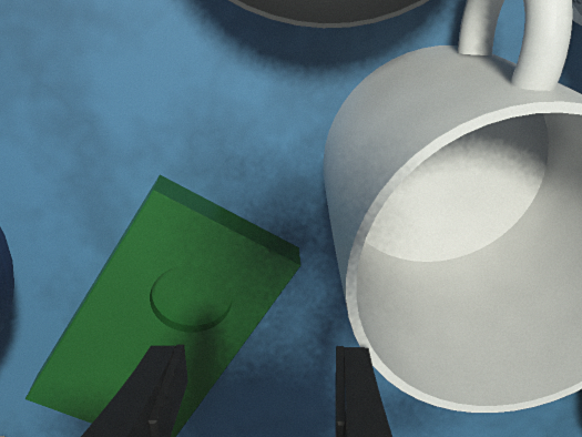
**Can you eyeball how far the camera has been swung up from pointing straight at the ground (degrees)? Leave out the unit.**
27

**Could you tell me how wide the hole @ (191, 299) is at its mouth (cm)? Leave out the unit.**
2.7

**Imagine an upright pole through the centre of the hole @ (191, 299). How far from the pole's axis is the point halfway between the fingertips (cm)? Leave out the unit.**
3.2

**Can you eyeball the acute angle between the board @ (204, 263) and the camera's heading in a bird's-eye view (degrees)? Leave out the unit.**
37

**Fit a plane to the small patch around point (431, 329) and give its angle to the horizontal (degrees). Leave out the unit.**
89

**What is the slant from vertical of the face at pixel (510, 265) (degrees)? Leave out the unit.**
2

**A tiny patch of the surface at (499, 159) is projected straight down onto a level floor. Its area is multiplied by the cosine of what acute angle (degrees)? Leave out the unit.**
0

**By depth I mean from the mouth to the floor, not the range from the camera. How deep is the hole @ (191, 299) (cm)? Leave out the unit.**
0.4

